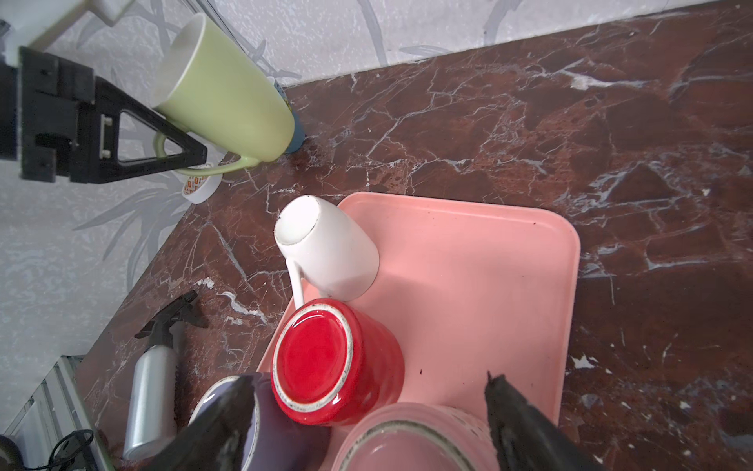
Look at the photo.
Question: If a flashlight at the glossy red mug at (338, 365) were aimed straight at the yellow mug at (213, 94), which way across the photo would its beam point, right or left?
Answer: left

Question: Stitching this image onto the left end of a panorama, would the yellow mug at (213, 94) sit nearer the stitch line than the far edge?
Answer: no

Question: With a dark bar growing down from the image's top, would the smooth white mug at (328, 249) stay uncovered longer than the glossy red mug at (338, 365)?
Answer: no

